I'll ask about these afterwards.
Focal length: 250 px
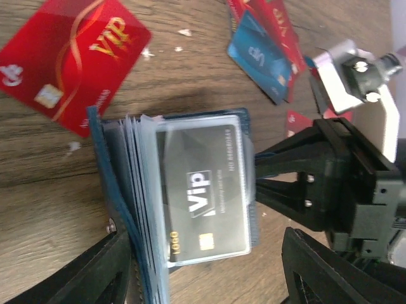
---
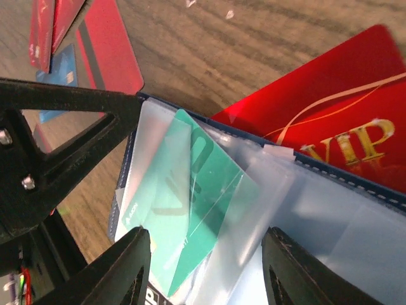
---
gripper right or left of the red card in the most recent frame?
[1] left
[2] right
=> 1
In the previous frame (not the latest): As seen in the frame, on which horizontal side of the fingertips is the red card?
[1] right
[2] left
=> 2
